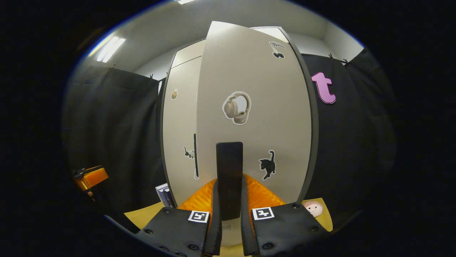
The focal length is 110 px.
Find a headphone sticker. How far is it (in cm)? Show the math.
Location: (238, 116)
Opposite edges: (226, 98), (249, 114)
Apparent size = sqrt((249 - 226)**2 + (114 - 98)**2) = 28 px
Actual size ~ 4.8 cm
Depth = focal length * actual size / apparent size = 110 * 4.8 / 28 = 18.9 cm
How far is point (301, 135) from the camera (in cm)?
21.7
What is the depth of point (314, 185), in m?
0.618
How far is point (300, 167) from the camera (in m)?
0.219
